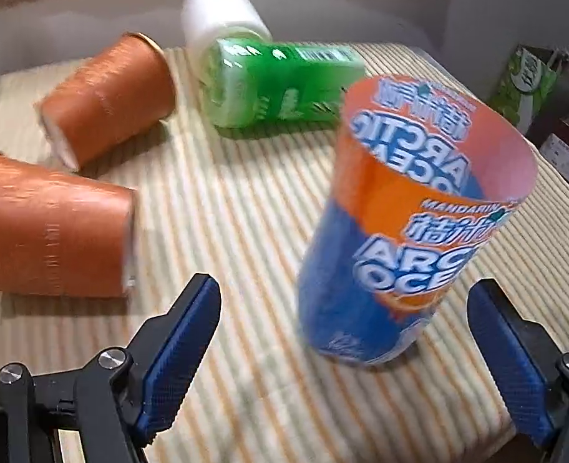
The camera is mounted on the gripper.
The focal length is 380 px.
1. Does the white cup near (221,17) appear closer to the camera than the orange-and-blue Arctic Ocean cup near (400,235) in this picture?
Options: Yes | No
No
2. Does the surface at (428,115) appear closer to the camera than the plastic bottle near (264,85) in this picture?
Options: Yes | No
Yes
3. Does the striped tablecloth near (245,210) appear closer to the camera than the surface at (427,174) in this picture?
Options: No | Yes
No
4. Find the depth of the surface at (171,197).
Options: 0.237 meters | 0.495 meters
0.237 meters
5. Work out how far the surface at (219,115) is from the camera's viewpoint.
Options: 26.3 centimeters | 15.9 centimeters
26.3 centimeters
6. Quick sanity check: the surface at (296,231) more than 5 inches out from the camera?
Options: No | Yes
Yes
